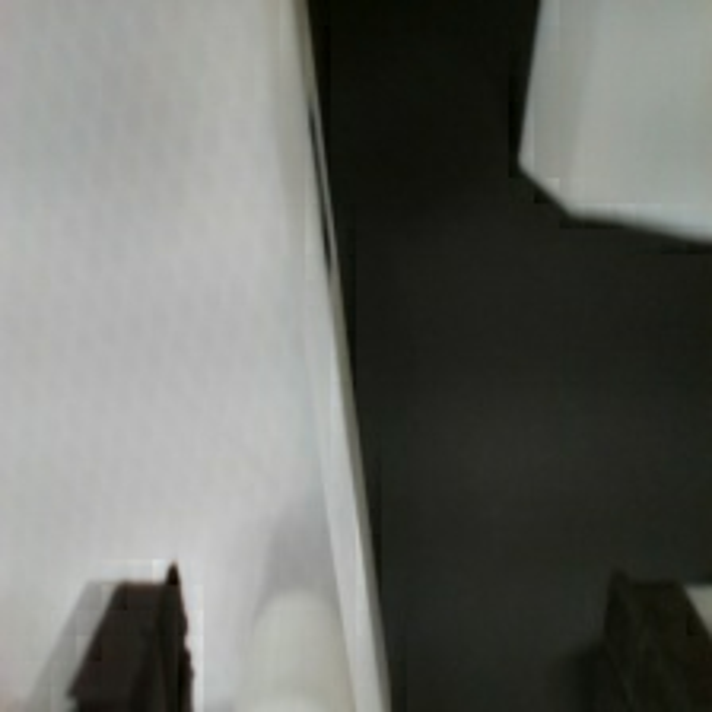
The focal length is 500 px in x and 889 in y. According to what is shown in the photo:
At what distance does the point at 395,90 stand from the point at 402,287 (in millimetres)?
28

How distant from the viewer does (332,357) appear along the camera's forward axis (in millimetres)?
131

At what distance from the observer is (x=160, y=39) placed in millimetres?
115

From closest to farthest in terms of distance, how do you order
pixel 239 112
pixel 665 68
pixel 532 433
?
1. pixel 665 68
2. pixel 239 112
3. pixel 532 433

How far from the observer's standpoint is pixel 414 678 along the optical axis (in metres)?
0.16

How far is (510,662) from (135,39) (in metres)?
0.14

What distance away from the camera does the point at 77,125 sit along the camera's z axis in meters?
0.12

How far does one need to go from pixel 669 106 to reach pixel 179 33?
0.334 feet

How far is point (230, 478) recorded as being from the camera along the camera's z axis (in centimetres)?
13.9

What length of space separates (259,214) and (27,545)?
0.09 m

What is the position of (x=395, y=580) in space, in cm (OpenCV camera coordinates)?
(1.0, 3.9, 15.0)

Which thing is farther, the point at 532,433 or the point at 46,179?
the point at 532,433

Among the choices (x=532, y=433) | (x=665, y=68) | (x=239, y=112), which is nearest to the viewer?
(x=665, y=68)

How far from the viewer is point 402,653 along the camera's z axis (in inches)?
6.10

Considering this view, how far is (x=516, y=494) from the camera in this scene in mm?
145

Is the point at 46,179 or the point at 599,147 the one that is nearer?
the point at 599,147

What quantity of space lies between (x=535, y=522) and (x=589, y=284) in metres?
0.04

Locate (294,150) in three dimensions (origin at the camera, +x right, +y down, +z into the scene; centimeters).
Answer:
(-1.6, -2.7, 12.1)

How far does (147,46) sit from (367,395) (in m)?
0.07

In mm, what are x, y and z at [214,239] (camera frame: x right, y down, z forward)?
(-36, -15, 125)

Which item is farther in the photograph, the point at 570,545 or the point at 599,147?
the point at 570,545

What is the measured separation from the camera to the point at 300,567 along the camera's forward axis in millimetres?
146

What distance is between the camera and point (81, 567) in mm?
143
